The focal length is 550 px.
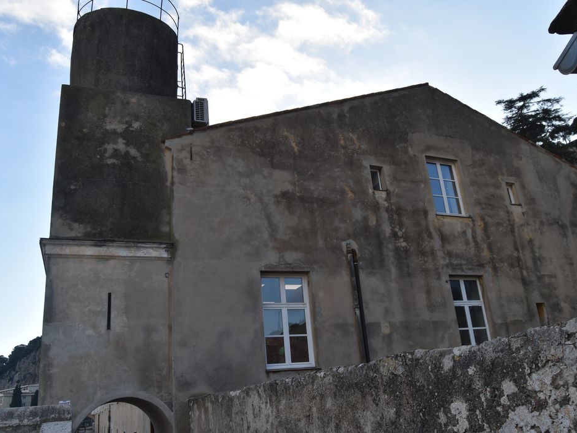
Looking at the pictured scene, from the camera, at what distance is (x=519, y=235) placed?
43.1 feet

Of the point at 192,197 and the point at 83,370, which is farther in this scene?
the point at 192,197

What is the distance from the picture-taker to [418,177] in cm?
1259

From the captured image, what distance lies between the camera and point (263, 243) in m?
10.4

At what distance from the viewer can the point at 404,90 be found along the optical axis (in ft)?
44.1

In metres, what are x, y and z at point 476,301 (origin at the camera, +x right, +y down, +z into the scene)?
(4.18, 1.89, 12.09)

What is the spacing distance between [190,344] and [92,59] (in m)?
6.87

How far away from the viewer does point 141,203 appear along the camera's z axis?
10028 mm

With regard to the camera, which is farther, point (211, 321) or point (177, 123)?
point (177, 123)

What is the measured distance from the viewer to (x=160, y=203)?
1014cm

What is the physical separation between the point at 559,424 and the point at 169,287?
25.2ft

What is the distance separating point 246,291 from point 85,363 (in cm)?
292

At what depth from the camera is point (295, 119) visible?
38.6 feet

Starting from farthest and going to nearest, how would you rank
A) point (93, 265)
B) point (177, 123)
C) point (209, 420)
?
point (177, 123), point (93, 265), point (209, 420)

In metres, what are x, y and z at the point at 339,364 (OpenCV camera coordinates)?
(0.97, 2.82, 10.39)

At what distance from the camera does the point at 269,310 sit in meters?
10.1

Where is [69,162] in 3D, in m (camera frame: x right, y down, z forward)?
(-3.98, -0.97, 9.94)

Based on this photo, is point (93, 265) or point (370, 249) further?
point (370, 249)

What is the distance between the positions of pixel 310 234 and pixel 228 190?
1.84m

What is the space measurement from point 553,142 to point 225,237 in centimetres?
2951

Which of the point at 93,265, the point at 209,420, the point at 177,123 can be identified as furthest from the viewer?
the point at 177,123

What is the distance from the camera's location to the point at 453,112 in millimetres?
13883

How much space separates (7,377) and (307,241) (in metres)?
74.8
